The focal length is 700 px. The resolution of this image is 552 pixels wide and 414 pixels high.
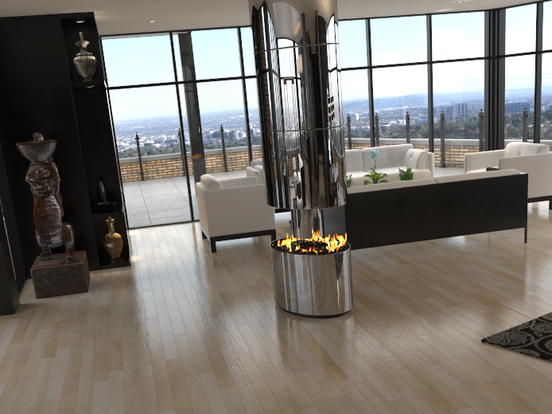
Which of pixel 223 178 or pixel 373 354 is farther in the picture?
pixel 223 178

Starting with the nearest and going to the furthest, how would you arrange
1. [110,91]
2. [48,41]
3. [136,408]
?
1. [136,408]
2. [48,41]
3. [110,91]

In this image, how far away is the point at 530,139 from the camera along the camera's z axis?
36.6 feet

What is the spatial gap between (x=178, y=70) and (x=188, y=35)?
0.50 meters

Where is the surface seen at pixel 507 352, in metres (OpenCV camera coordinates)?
(1.54, 0.96, 4.57)

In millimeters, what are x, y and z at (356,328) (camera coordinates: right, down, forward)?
(618, 923, 5295)

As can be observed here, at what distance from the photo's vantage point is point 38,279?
22.8ft

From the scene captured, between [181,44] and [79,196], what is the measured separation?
3494mm

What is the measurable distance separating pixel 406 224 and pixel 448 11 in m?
5.14

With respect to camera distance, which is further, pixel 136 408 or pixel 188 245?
pixel 188 245

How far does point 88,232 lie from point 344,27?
5.24 m

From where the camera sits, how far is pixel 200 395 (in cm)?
428

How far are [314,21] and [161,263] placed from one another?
151 inches

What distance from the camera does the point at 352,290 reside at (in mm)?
5768

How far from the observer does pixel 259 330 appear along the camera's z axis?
5429mm

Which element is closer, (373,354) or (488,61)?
(373,354)

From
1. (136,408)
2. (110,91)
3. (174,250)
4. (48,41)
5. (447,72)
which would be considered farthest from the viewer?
(447,72)

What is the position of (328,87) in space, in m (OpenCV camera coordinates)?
(0.38, -0.87, 5.32)

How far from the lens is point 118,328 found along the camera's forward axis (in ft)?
19.0

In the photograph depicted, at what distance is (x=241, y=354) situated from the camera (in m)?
4.93

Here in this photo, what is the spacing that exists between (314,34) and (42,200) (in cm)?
338

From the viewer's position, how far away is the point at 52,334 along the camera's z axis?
5.77 meters

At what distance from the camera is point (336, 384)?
427 cm
